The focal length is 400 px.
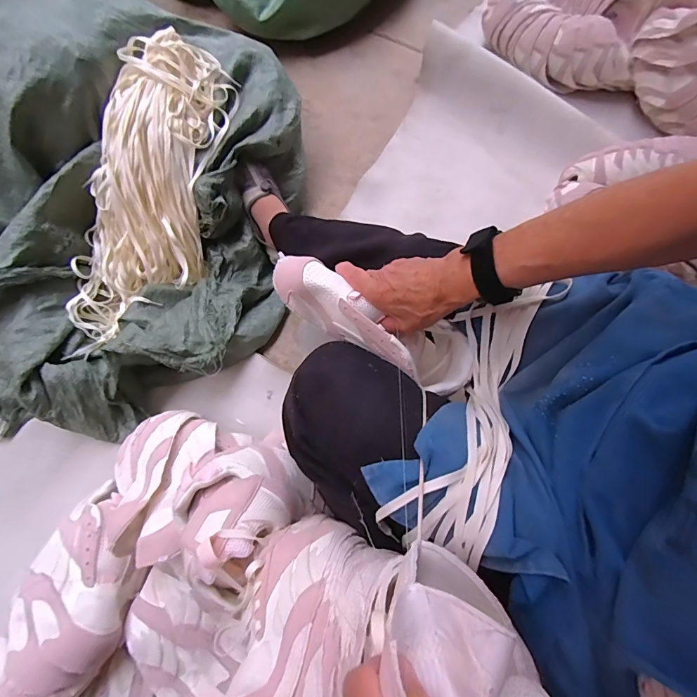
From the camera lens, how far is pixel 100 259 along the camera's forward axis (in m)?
0.728

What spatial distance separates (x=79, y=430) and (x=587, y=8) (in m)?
1.518

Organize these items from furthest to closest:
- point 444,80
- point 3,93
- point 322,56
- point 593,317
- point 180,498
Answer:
point 322,56 > point 444,80 > point 3,93 > point 180,498 > point 593,317

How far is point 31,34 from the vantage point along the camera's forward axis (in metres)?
0.598

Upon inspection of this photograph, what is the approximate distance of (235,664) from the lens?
52.2cm

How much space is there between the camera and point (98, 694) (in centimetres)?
49.6

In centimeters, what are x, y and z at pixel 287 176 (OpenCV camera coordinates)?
(-12.5, -35.4, 82.3)

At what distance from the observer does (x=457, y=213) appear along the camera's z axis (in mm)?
890

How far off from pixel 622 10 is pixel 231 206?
1.188m

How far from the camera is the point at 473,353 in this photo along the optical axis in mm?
439

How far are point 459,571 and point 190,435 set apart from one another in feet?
1.414

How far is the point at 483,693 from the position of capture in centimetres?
20.0

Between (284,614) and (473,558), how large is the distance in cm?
17.8

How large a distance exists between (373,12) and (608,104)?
0.677 metres

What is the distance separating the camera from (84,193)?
0.686m

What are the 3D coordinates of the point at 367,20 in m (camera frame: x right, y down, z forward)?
(0.052, -0.910, 1.112)

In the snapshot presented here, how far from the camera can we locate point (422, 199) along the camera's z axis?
0.901 meters

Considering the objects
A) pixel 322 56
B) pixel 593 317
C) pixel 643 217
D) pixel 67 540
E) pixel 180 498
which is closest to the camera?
pixel 643 217

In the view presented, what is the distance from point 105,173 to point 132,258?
0.141 m

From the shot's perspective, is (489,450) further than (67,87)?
No

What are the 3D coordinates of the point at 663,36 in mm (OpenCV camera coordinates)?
(722, -716, 920)

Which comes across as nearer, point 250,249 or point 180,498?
point 180,498

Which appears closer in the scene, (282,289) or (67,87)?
(282,289)
